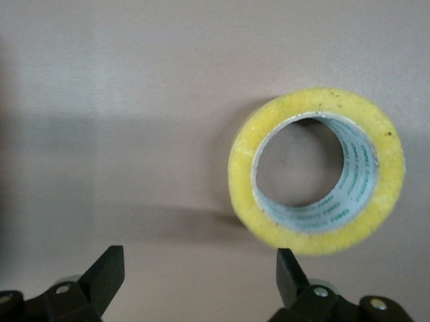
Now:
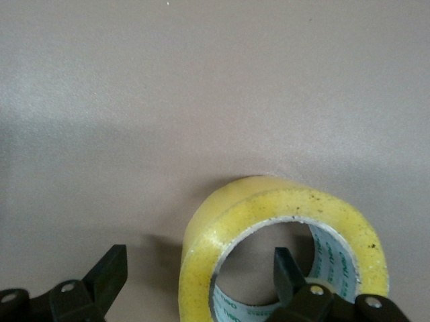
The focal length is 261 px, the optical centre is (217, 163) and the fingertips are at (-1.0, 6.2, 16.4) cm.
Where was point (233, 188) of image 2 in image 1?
[267, 102]
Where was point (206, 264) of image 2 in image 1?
[248, 154]
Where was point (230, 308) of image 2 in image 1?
[271, 204]
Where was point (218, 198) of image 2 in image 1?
[255, 110]
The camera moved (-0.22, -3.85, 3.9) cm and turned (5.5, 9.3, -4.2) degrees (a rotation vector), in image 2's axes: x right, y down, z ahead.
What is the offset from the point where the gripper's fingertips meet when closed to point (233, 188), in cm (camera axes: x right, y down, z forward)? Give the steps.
Same point in image 1: (267, 102)
Lens distortion: small
Without the rotation = (267, 102) rotated by (-5.5, -9.3, 4.2) degrees = (227, 131)
Disparity in y = 131 − 188 = -57 px
Pixels from centre = 131 − 163 = -32 px
Depth = (focal length × move down − pixels from centre × move ahead) / disparity = (261 × (-3.85) − (-32) × 3.9) / (-57) = (-1004.85 − (-124.8)) / (-57) = -880.05 / (-57) = 15.4 cm
Right of the camera = (x − centre x) × depth / focal length = (233 − 217) × 15.4 / 261 = 0.9 cm
Down from the camera = (y − centre y) × depth / focal length = (188 − 163) × 15.4 / 261 = 1.5 cm
From the fingertips = (right, down, depth) − fingertips = (0.9, 1.5, 15.4) − (-1.0, 6.2, 16.4) = (1.9, -4.7, -1.0) cm
Would the fingertips close on that exact spot? no
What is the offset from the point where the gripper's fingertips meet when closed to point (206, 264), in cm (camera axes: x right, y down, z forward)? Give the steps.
Same point in image 1: (248, 154)
Lens distortion: small
Without the rotation = (248, 154) rotated by (-5.5, -9.3, 4.2) degrees = (205, 180)
Disparity in y = 180 − 264 = -84 px
Pixels from centre = 180 − 163 = 17 px
Depth = (focal length × move down − pixels from centre × move ahead) / disparity = (261 × (-3.85) − 17 × 3.9) / (-84) = (-1004.85 − 66.3) / (-84) = -1071.15 / (-84) = 12.8 cm
Right of the camera = (x − centre x) × depth / focal length = (206 − 217) × 12.8 / 261 = -0.5 cm
Down from the camera = (y − centre y) × depth / focal length = (264 − 163) × 12.8 / 261 = 5.0 cm
From the fingertips = (right, down, depth) − fingertips = (-0.5, 5.0, 12.8) − (-1.0, 6.2, 16.4) = (0.5, -1.2, -3.6) cm
Would the fingertips close on that exact spot? maybe
